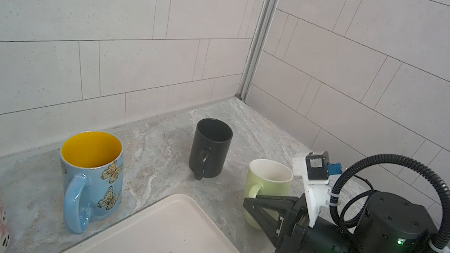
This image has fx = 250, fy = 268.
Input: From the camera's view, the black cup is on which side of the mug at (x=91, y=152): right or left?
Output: right
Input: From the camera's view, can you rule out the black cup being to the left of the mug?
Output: yes
